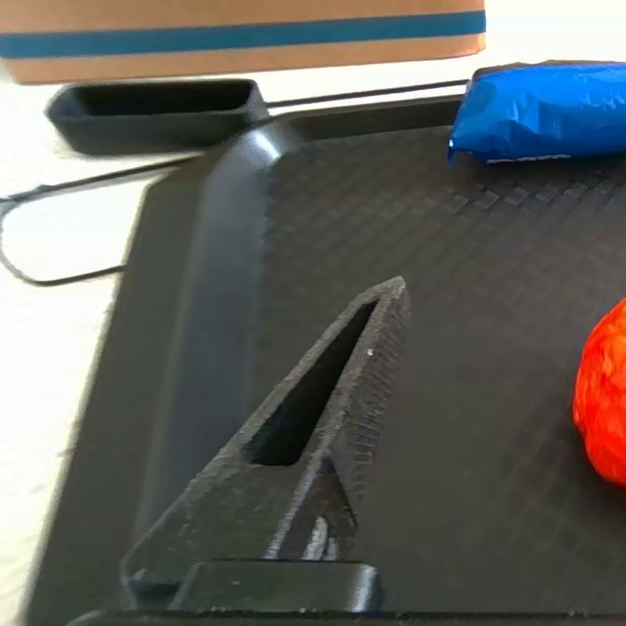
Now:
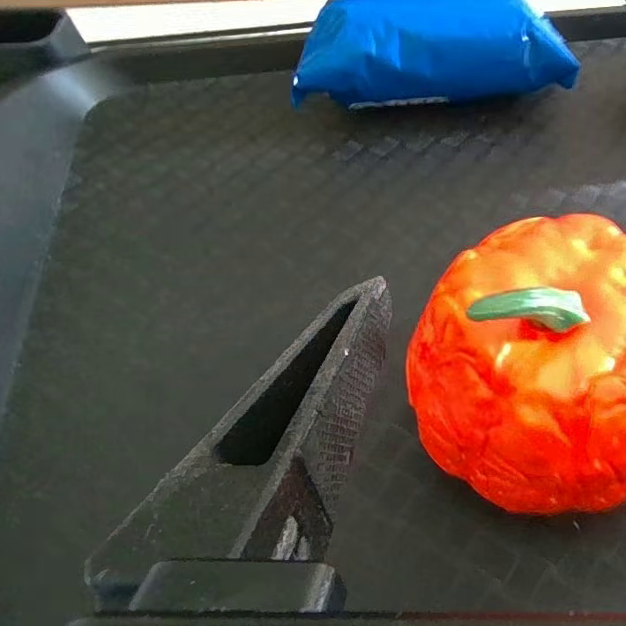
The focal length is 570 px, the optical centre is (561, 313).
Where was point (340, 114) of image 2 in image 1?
[478, 167]
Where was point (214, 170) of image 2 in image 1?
[379, 216]
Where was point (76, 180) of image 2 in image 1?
[270, 224]
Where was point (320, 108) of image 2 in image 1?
[462, 162]
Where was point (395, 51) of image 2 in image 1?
[534, 118]
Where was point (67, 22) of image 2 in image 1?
[256, 90]
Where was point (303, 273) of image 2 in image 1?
[462, 307]
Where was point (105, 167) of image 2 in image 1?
[291, 213]
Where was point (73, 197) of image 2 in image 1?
[270, 238]
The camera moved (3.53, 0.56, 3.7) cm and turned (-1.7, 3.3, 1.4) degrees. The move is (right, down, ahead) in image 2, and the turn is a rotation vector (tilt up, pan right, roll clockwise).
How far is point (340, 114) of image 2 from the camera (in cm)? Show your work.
In image 1: (478, 167)
Lens distortion: small
Corrected for the turn = (478, 167) rotated by (1.7, -3.3, -1.4) degrees = (440, 150)
Shift in x = 440 - 340 = 100 px
Pixels from centre = 440 - 561 = -121 px
Depth = (focal length * move right - pixels from centre * move ahead) / shift = (570 * 3.53 - (-121) * 3.7) / 100 = (2012.1 - (-447.7)) / 100 = 2459.8 / 100 = 24.6 cm
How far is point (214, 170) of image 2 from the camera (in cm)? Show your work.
In image 1: (379, 216)
Lens distortion: small
Corrected for the turn = (379, 216) rotated by (1.7, -3.3, -1.4) degrees = (338, 201)
Shift in x = 338 - 214 = 124 px
Pixels from centre = 338 - 561 = -223 px
Depth = (focal length * move right - pixels from centre * move ahead) / shift = (570 * 3.53 - (-223) * 3.7) / 124 = (2012.1 - (-825.1)) / 124 = 2837.2 / 124 = 22.9 cm
